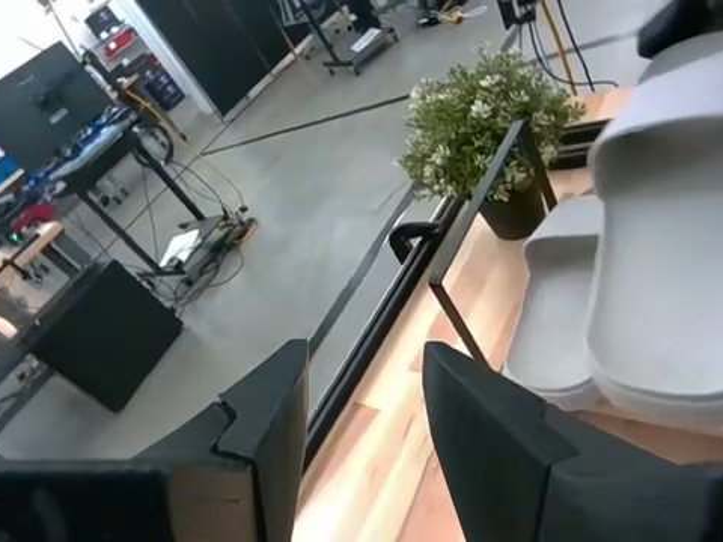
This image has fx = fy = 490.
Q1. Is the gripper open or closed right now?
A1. The gripper is open.

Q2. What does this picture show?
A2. It shows a tilted view past two dark gripper fingers toward a wooden surface with a leafy potted plant and pale grey molded objects, with a cluttered workshop beyond.

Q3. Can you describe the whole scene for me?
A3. The camera looks out at an angle over a wooden surface that holds a bushy plant in a dark pot, a thin black metal frame and some smooth light grey molded pieces. Beyond it is a grey floor with dark lines, cables and a black stand. A dark screen and cluttered work tables are off to the left.

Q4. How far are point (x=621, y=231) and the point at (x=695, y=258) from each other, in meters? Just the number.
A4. 0.04

